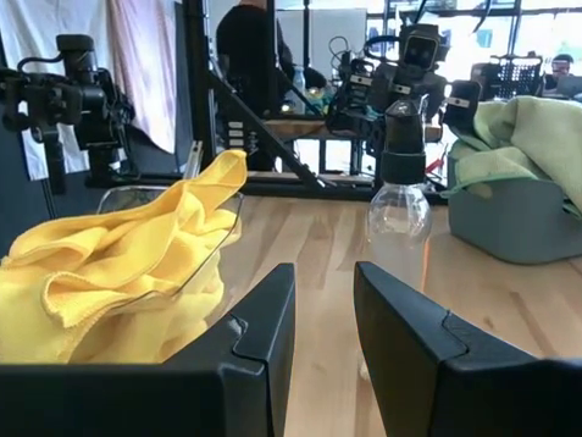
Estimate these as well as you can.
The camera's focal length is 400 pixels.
Pixel (214, 263) or pixel (571, 154): which one is nearer the camera?
Answer:
pixel (214, 263)
Pixel (288, 119) nearer to the lens than pixel (101, 263)?
Answer:
No
How far is pixel (222, 239) from me, looking through this camera? In meters, please.
Answer:
0.389
the depth at pixel (110, 275)? In meters, please.
Answer:
0.279
Pixel (280, 249) is less than 0.4 metres from camera, true?
Answer:
No
